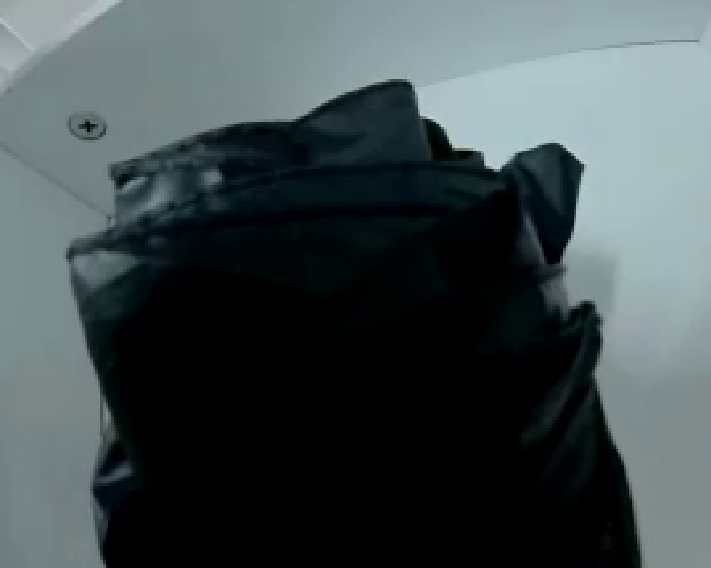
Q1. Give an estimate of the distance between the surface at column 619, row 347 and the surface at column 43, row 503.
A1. 0.205 m.

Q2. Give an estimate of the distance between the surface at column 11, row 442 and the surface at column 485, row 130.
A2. 0.205 m.

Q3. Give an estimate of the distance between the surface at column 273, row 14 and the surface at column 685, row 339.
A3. 0.165 m.

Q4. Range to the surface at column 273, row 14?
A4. 0.125 m.

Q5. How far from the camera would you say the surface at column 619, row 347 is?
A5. 0.106 m.

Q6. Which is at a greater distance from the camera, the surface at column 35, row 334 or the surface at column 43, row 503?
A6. The surface at column 35, row 334.

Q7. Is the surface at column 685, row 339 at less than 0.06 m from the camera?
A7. No.

